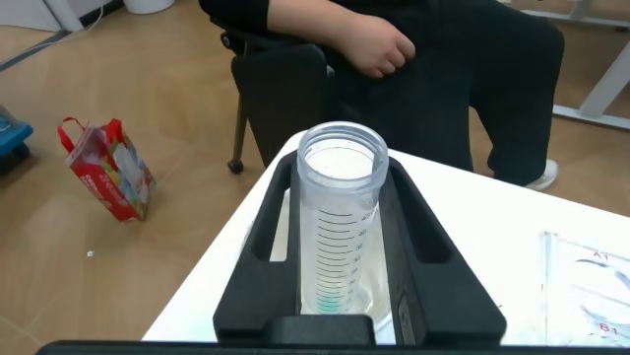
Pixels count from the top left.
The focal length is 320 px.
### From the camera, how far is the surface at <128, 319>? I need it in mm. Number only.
911

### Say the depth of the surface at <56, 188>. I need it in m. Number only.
1.254

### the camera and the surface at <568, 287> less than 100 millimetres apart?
No.

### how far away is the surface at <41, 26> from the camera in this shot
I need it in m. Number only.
2.203

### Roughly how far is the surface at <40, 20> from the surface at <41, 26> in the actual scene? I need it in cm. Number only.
4.5

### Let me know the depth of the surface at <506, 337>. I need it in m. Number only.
0.194

